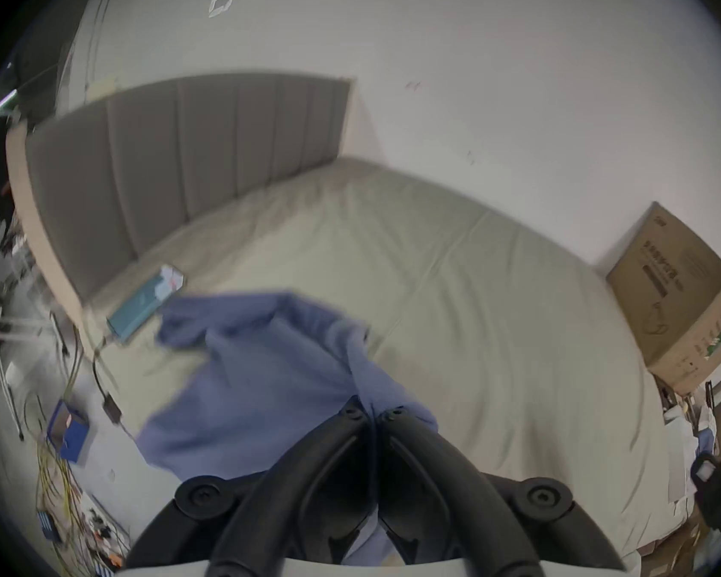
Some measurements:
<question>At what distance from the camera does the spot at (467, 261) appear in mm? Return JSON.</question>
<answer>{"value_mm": 578}</answer>
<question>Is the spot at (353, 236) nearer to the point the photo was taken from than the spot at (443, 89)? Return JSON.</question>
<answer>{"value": true}</answer>
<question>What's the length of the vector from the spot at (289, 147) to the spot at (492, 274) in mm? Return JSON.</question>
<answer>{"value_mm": 731}</answer>
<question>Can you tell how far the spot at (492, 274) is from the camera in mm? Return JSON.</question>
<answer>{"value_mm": 563}</answer>
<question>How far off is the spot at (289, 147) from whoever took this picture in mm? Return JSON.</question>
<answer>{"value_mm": 699}</answer>
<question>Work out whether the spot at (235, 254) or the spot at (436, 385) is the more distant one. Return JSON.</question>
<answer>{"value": "spot at (235, 254)"}</answer>
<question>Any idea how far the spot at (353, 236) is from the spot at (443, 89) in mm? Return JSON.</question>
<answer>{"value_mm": 805}</answer>
